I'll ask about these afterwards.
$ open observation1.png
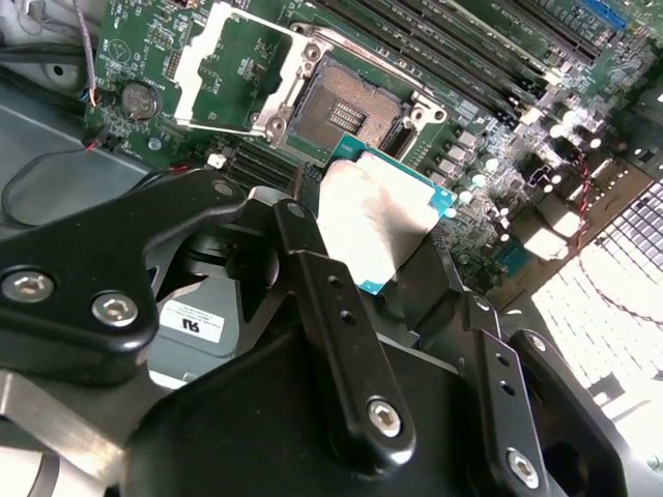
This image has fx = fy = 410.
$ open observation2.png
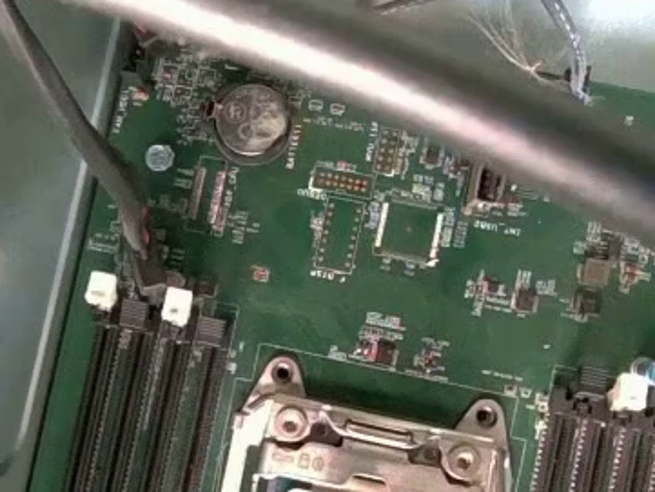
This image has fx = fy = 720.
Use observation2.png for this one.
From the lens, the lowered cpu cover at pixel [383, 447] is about 19cm away.
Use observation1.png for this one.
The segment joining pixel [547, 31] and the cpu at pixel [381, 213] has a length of 16cm.
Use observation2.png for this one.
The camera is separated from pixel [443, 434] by 19cm.
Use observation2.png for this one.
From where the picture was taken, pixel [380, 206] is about 20cm away.
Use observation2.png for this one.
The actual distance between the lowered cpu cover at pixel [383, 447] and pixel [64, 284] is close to 10cm.
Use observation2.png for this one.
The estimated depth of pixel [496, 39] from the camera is 22cm.
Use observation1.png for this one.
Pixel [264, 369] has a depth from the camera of 7cm.
